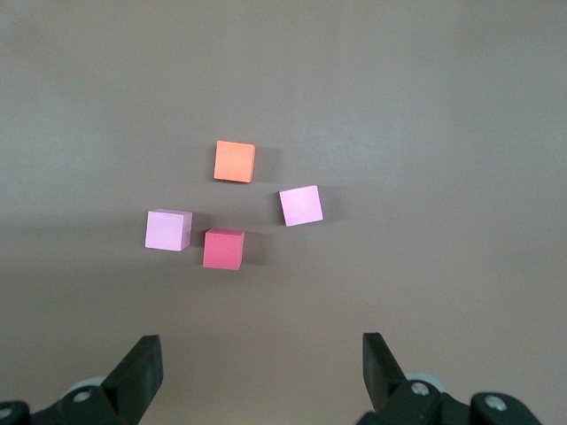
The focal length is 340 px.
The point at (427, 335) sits 658 millimeters from the camera.
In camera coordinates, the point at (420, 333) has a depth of 657 millimeters.
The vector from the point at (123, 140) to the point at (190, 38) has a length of 217 millimeters.
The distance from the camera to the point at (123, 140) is 617 millimeters.
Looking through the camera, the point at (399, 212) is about 632 millimeters away.
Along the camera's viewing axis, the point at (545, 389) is 670 millimeters out.
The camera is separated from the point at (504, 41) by 598 millimeters.
